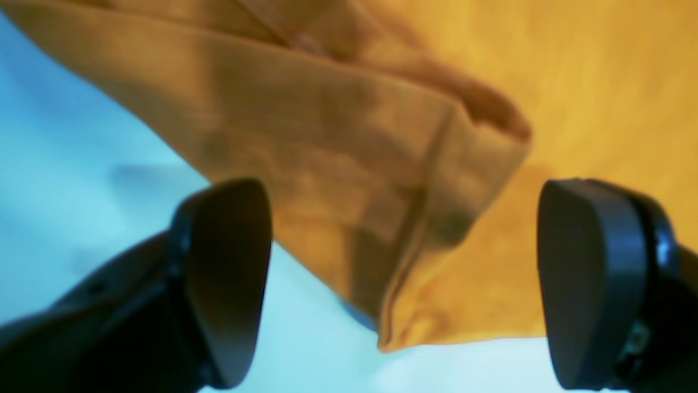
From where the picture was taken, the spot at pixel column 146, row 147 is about 17 cm away.
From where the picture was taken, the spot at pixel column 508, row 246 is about 16 cm away.
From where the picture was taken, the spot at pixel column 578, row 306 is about 8 cm away.
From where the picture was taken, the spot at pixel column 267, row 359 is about 21 cm away.
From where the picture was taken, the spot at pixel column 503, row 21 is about 13 cm away.
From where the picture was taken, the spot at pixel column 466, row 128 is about 11 cm away.
